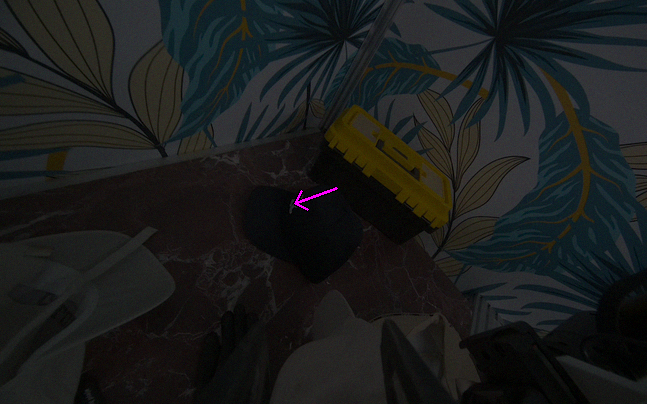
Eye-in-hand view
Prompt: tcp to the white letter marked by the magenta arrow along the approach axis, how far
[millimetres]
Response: About 347 millimetres.

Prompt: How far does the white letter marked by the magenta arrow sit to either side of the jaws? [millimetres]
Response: Left by 55 millimetres.

